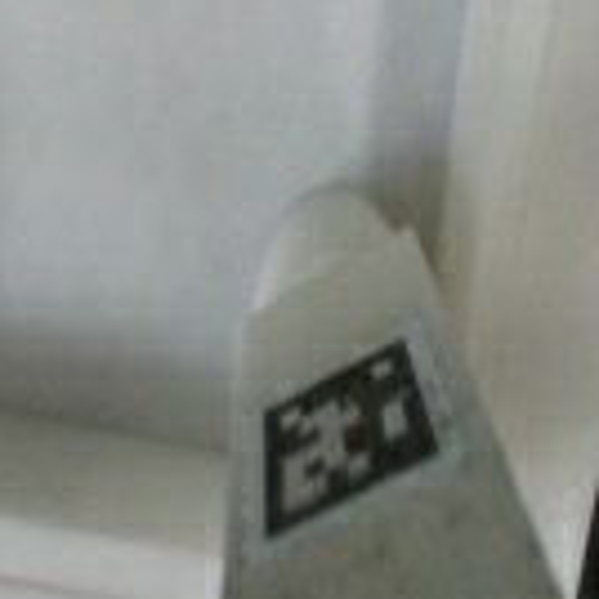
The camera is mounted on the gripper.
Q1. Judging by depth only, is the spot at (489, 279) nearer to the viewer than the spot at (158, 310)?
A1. Yes.

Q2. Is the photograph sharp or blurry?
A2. Blurry

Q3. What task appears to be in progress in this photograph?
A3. Handling or positioning a white part

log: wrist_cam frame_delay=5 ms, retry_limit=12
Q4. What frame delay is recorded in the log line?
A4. 5 ms

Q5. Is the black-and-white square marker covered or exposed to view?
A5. Exposed to view

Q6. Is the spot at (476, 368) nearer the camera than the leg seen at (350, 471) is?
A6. No.

